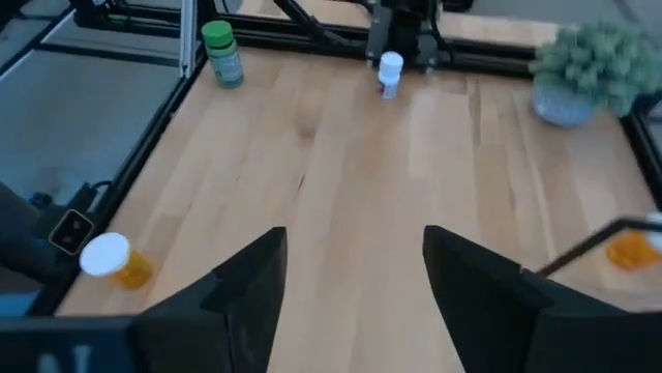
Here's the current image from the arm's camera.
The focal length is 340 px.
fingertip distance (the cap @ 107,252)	334 mm.
